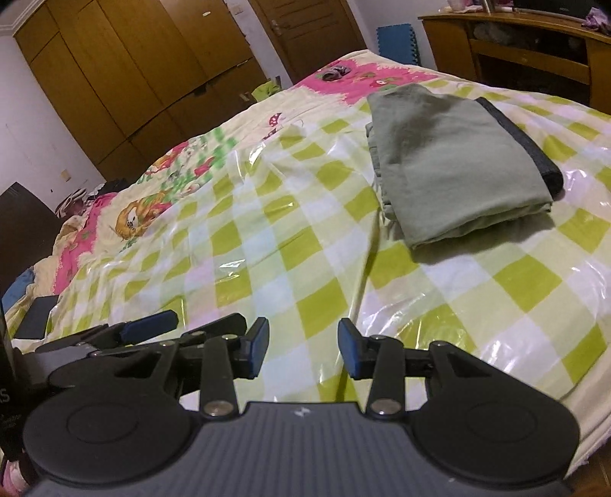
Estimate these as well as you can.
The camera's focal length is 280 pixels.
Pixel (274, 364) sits 26.7 cm from the camera.
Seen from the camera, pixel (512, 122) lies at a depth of 30.0 cm.
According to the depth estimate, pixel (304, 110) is 73.2 cm from the camera.
